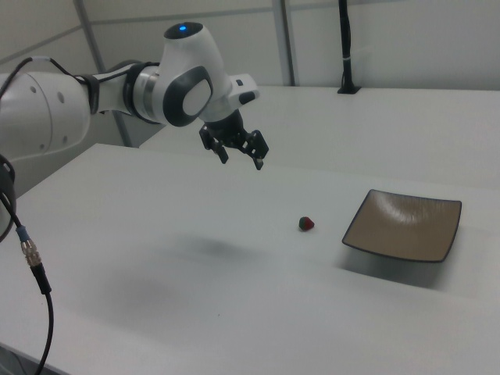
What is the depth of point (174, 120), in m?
0.802
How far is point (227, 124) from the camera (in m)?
0.931
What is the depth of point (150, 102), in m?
0.795
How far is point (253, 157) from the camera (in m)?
1.002
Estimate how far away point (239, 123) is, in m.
0.952
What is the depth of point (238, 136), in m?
0.968
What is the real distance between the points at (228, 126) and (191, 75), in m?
0.166
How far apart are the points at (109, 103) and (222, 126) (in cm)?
22.0
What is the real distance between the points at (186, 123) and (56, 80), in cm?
25.0
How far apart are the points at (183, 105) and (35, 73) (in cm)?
24.2
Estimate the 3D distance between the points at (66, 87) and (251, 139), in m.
0.416
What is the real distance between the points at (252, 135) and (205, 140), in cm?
12.6
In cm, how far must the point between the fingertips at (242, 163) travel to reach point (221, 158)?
4.9
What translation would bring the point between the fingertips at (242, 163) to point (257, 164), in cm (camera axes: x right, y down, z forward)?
3.3, 0.4, -4.2
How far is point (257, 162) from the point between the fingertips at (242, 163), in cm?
5.4
